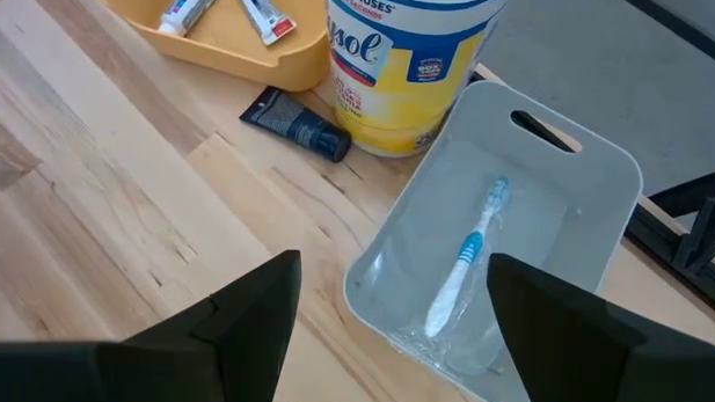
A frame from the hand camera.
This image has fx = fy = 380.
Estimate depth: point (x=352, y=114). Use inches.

11.6

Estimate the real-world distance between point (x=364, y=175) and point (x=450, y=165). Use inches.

3.1

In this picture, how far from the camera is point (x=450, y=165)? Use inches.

13.3

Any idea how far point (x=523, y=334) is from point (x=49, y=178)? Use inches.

15.8

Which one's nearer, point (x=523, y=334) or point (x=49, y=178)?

point (x=523, y=334)

